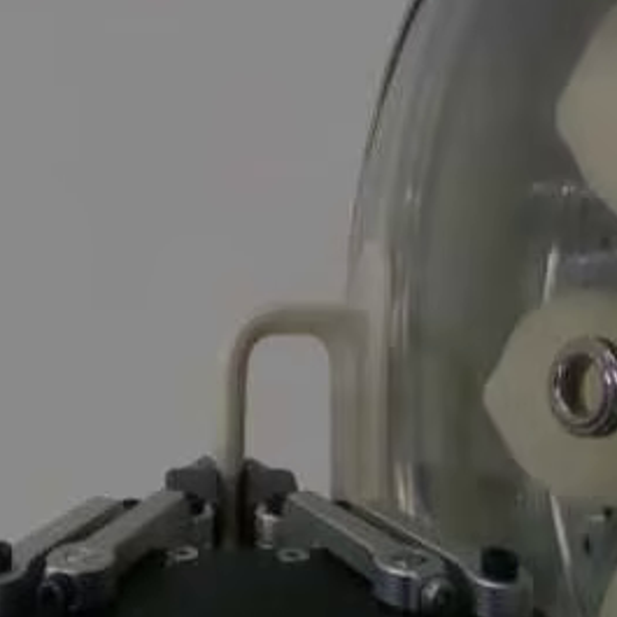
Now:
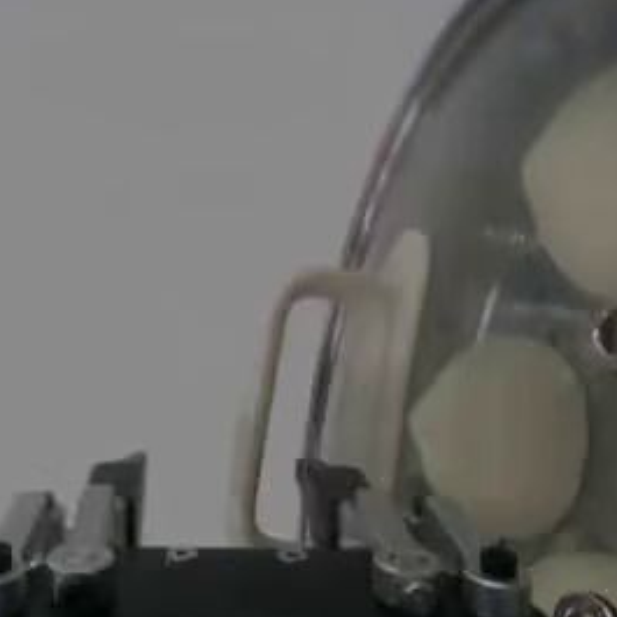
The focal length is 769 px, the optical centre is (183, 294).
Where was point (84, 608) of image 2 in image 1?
on the gripper
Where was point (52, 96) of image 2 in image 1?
[62, 105]
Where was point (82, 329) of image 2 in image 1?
[145, 332]
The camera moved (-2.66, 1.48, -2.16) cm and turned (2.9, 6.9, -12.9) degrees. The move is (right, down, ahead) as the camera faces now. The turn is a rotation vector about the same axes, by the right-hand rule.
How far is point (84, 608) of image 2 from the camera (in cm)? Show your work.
In image 1: it moves with the camera, so can't triangulate
Estimated depth ~ 14.8 cm
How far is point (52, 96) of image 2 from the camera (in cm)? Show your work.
In image 1: (62, 105)
Lens distortion: small
Corrected for the turn = (62, 105) rotated by (-2.9, -6.9, 12.9) degrees = (10, 109)
Shift in x = 10 - 52 = -42 px
Pixels from centre = 10 - 183 = -173 px
Depth = (focal length * move right - pixels from centre * move ahead) / shift = (769 * (-2.66) - (-173) * (-2.16)) / (-42) = (-2045.54 - 373.68) / (-42) = -2419.22 / (-42) = 57.6 cm
